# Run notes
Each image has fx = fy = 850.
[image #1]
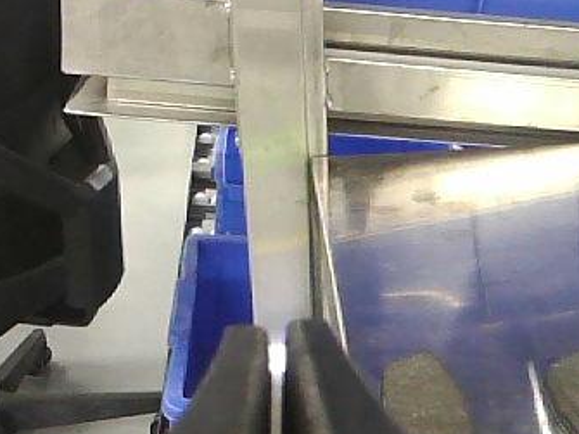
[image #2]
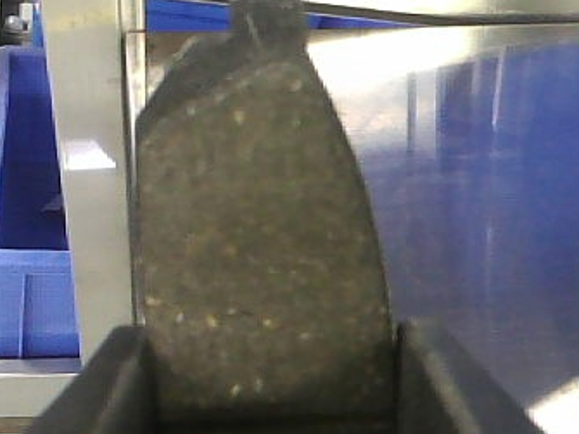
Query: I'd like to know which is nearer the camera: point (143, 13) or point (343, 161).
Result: point (343, 161)
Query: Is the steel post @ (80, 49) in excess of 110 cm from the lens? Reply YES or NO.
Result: NO
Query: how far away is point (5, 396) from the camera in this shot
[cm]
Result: 87.6 cm
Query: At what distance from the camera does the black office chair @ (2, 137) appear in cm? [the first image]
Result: 103.1 cm
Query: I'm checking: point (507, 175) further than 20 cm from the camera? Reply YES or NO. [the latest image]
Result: YES
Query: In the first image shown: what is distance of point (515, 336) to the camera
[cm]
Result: 40.5 cm
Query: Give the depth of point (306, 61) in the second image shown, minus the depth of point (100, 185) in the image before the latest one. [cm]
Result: -108.8 cm
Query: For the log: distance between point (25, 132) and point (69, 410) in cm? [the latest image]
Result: 94.9 cm
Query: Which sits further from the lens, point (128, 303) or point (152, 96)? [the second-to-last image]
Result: point (128, 303)
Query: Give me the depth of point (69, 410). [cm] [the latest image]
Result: 9.2 cm
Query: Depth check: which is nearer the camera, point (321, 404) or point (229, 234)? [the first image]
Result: point (321, 404)
